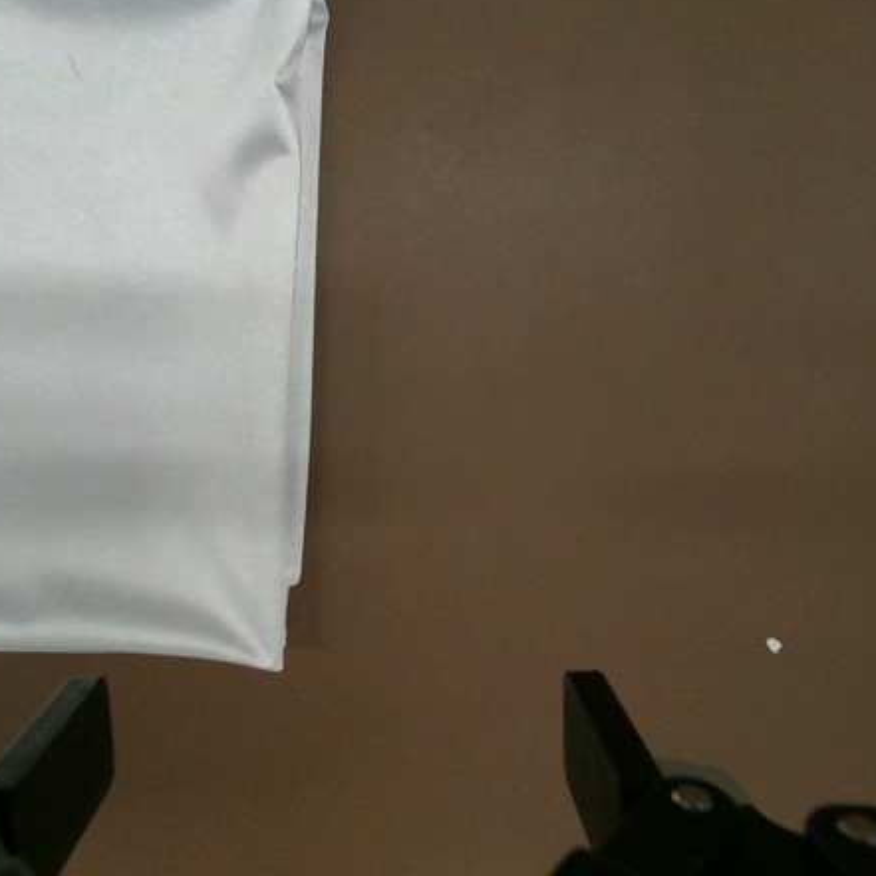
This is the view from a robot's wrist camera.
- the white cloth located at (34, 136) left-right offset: left by 15.1 cm
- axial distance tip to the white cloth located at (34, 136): 20.9 cm
